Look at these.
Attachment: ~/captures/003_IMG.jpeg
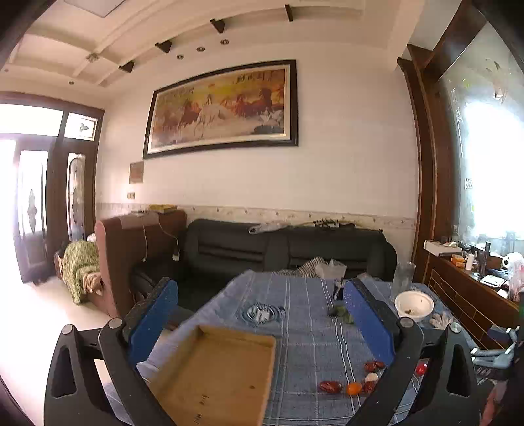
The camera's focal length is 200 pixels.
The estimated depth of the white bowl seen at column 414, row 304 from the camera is 503 mm.
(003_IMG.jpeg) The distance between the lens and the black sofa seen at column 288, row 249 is 1538 mm.
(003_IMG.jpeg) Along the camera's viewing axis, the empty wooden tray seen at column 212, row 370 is 330 mm out.
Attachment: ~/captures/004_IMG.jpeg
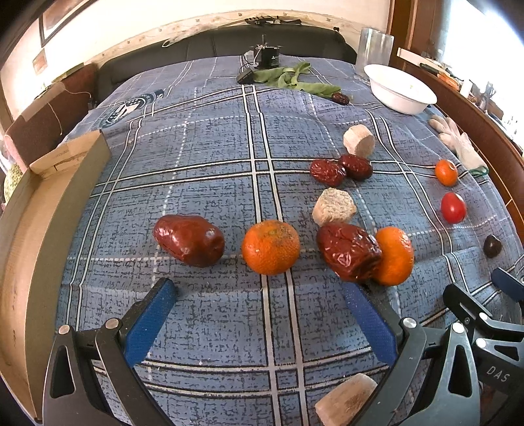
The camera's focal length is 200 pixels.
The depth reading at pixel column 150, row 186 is 157 mm.
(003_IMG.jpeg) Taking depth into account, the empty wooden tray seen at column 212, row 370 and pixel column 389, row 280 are 1489 mm apart.
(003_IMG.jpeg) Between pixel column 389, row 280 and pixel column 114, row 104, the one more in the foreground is pixel column 389, row 280.
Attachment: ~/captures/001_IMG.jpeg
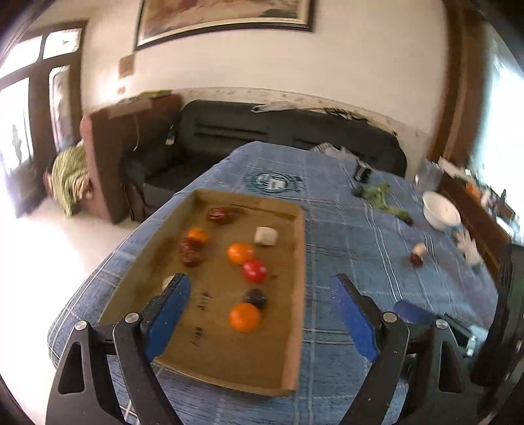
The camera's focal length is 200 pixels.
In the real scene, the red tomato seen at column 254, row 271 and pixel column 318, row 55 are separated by 1680 mm, point to point.
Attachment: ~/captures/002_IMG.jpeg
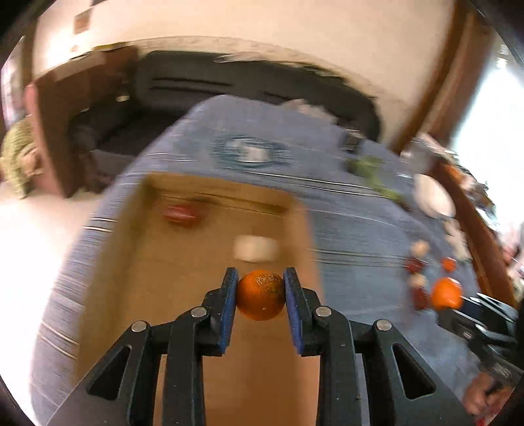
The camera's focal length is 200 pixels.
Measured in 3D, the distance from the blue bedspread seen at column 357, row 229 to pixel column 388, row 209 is 122 mm.
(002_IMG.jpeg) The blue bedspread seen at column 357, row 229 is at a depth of 298 mm.
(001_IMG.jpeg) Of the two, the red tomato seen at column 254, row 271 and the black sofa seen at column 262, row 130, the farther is the black sofa.
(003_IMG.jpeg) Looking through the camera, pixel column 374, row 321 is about 73 mm away.
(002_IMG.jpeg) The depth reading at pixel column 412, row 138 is 1052 mm.
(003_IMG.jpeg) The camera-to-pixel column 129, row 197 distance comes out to 2316 mm.
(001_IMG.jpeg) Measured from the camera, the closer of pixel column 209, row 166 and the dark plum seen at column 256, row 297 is the dark plum seen at column 256, row 297.
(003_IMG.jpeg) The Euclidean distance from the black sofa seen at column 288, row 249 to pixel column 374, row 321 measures 1484 mm.
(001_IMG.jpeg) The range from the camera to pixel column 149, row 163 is 1193 mm.
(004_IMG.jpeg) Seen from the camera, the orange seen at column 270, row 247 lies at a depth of 100 mm.
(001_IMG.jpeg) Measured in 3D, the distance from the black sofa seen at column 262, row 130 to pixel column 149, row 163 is 829 mm.
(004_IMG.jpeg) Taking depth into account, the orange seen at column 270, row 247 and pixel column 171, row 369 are 91 mm apart.
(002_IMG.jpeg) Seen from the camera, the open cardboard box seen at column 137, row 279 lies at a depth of 169 mm.
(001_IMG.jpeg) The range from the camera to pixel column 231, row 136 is 1420 mm.
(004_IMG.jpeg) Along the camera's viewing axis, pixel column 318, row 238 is 113 mm out.
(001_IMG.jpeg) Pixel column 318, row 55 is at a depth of 1130 mm.
